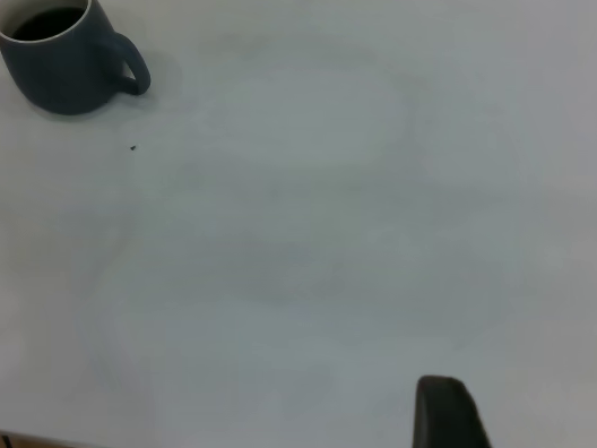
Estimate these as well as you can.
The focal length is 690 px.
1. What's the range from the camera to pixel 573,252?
53.3cm.
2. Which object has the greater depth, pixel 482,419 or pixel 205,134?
Pixel 205,134.
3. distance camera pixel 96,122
61.1cm.
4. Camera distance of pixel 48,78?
57.3cm.
